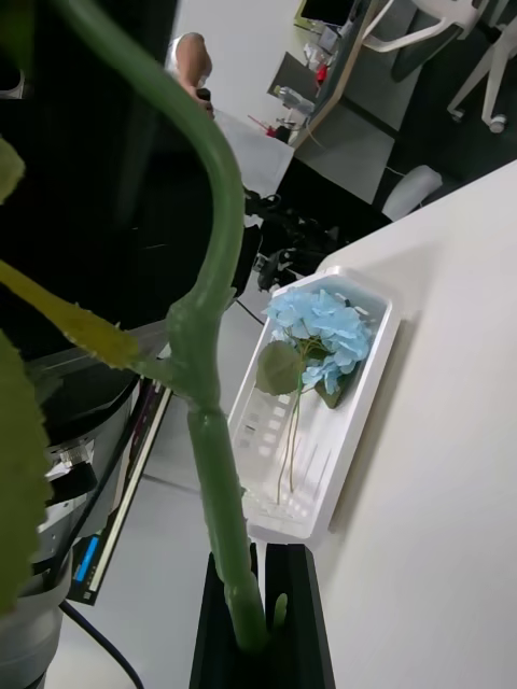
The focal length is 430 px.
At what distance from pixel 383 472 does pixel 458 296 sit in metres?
0.227

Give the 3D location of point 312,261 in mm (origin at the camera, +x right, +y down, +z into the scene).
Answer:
(161, -230, 1147)

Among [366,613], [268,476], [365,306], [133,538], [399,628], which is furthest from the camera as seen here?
[133,538]

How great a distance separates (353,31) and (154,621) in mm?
2979

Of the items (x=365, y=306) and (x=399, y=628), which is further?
(x=365, y=306)

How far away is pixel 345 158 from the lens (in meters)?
2.488

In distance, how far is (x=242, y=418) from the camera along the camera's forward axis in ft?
2.473

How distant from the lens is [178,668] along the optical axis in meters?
2.240

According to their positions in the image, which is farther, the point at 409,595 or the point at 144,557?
the point at 144,557

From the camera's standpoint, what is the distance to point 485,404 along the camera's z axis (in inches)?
15.98

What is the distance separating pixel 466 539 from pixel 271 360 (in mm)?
391

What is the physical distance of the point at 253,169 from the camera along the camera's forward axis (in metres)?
1.477

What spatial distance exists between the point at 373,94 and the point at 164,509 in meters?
2.704

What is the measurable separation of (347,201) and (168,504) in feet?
5.528

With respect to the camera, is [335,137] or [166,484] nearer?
[166,484]

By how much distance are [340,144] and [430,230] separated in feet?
6.982

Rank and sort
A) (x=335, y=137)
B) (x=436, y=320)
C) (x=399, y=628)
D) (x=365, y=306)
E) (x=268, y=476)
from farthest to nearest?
(x=335, y=137) → (x=268, y=476) → (x=365, y=306) → (x=436, y=320) → (x=399, y=628)

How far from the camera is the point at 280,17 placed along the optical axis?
2.280 meters

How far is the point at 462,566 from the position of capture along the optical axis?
1.175 feet

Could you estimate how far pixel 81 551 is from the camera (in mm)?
1657

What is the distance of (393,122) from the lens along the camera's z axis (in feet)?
8.681

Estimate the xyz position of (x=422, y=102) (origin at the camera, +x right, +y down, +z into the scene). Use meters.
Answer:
(1.047, -1.505, 2.589)

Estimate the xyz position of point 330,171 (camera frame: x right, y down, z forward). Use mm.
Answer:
(450, -1022, 2470)
